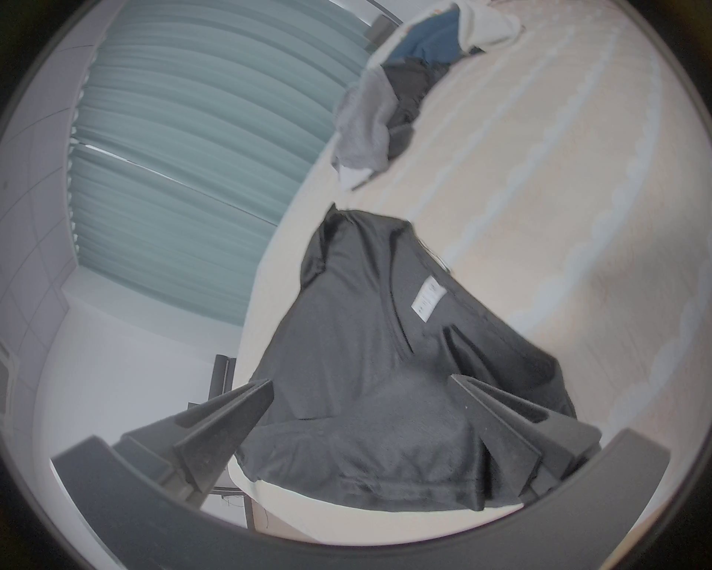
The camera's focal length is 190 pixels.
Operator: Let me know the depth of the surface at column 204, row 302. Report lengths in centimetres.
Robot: 198 cm
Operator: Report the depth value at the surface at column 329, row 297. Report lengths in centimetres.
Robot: 28 cm
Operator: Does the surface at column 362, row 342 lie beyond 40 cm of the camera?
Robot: No
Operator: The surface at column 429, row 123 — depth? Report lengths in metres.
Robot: 0.23 m
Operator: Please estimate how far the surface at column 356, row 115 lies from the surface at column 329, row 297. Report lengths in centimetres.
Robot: 28 cm
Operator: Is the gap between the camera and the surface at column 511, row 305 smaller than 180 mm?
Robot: Yes
